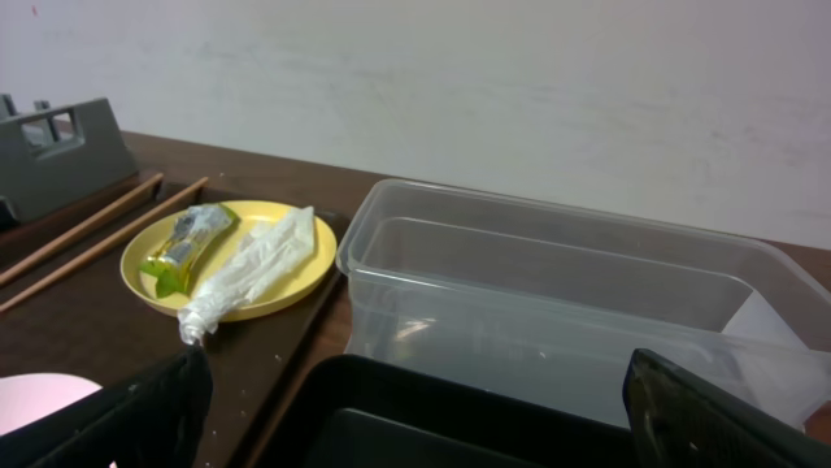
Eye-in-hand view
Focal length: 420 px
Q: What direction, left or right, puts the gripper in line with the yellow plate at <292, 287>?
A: left
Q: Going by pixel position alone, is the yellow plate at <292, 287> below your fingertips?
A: no
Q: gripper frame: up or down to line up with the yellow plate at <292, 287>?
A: down
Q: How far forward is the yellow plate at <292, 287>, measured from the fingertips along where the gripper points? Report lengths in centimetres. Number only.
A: 24
